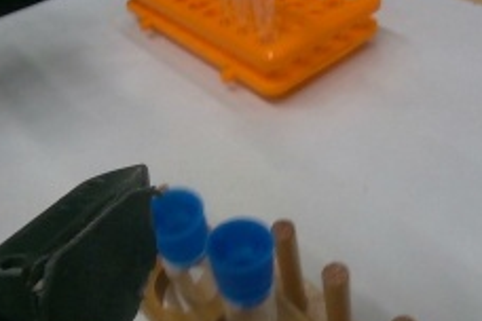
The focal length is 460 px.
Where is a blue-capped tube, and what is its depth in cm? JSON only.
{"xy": [239, 243], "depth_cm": 10.9}
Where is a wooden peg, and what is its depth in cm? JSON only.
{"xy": [337, 273], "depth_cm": 16.0}
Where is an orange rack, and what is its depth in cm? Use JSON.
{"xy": [326, 5], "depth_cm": 36.4}
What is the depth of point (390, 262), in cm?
24.4
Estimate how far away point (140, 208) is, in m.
0.079
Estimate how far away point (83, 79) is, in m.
0.403
